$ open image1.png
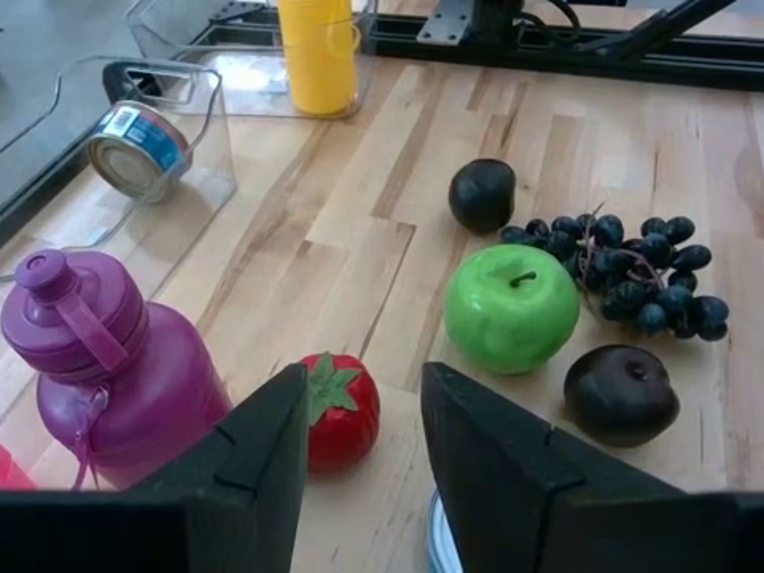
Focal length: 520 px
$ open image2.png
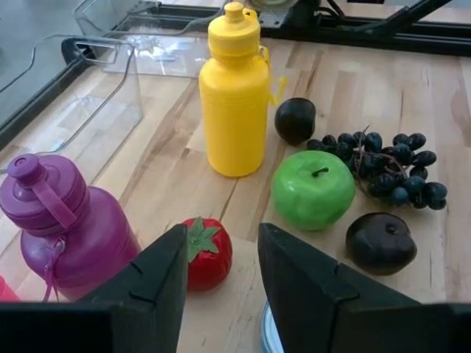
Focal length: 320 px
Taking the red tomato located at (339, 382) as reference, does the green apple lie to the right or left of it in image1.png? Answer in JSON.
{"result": "right"}
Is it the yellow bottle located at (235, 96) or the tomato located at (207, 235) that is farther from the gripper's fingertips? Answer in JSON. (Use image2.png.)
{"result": "yellow bottle"}
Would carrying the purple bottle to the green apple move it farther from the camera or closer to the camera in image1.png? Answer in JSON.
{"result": "farther"}
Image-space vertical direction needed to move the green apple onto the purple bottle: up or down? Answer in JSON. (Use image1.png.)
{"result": "down"}
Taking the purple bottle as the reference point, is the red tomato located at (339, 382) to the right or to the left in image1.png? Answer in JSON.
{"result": "right"}
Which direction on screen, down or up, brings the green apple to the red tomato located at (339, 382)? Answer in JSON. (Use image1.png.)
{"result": "down"}
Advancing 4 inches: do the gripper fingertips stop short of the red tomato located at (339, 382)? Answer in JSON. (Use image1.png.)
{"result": true}
